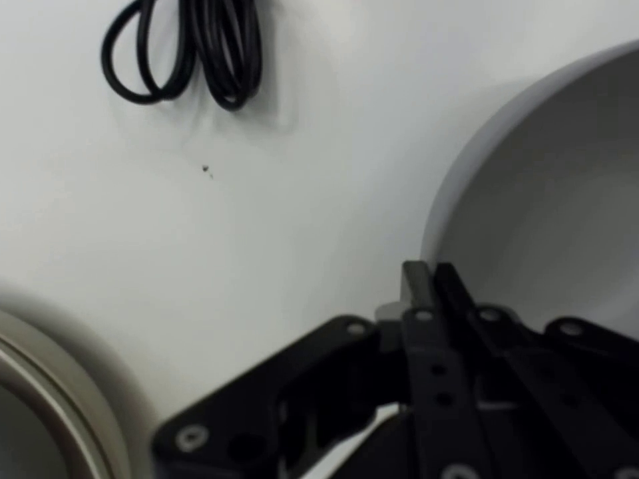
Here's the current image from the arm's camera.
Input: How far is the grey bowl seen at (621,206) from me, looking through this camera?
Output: 23.3 cm
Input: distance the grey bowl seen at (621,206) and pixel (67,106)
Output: 28.0 cm
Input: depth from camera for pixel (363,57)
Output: 23.5 cm
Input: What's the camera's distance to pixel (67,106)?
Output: 25.4 cm
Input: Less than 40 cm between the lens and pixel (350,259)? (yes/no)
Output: yes
